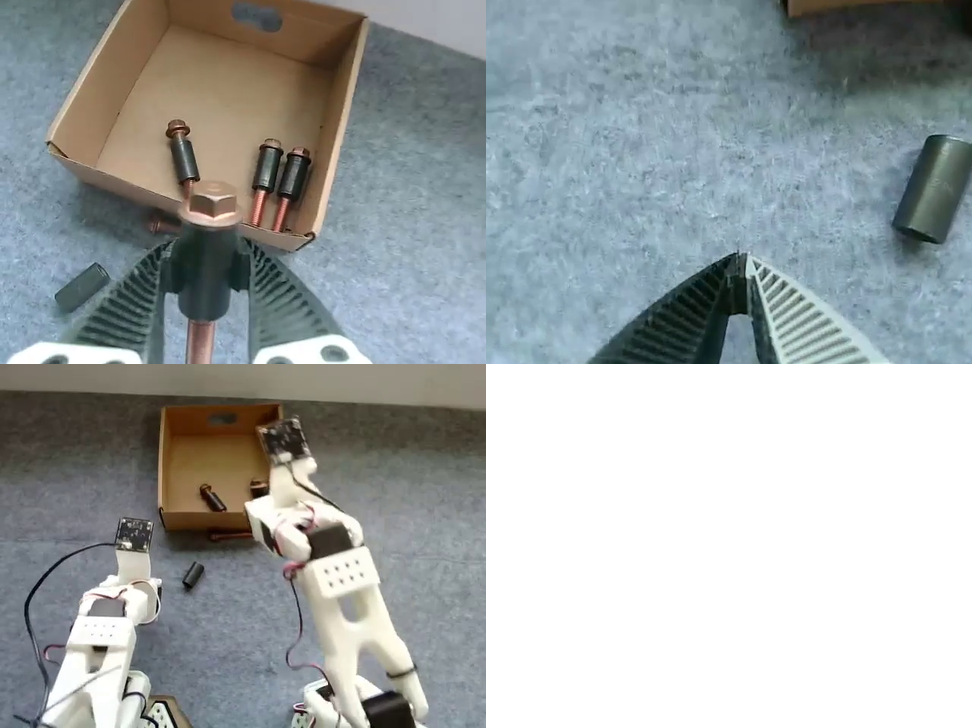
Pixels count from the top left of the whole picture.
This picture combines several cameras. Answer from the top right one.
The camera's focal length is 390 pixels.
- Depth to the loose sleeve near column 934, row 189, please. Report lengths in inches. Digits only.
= 4.8
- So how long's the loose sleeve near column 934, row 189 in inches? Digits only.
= 1.3
